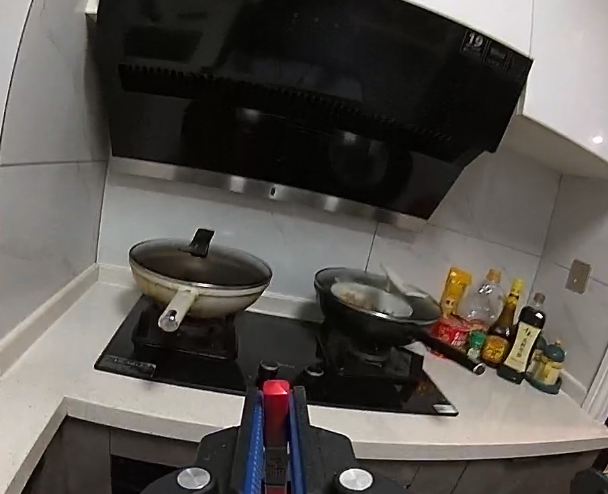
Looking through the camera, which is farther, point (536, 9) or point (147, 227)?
point (147, 227)

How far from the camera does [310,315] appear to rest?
1.198 meters

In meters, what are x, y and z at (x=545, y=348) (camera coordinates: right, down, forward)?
(0.742, 0.286, 1.076)

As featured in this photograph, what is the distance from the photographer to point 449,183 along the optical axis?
105.6 centimetres

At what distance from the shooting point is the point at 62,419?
0.551 m

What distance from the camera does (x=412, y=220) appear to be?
1.162 metres

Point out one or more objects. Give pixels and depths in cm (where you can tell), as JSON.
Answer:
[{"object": "black wok", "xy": [375, 305]}, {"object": "angled black range hood", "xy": [308, 83], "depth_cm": 78.4}, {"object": "lidded pale wok", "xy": [201, 278], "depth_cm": 80.8}, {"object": "glossy black hob", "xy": [275, 352]}]

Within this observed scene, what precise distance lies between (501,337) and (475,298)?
0.180 m

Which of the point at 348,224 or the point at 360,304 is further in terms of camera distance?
the point at 348,224

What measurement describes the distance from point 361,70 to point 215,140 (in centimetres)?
40.7

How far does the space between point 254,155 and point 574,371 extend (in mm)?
1133

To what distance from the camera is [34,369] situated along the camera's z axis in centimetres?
60.4

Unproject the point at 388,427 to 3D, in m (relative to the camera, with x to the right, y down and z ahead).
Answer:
(0.166, 0.339, 0.721)

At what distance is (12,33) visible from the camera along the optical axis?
45.4cm

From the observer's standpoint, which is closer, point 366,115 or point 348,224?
point 366,115

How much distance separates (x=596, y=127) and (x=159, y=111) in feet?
3.559

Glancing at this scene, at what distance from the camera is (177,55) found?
730 millimetres

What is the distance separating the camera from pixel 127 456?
619mm
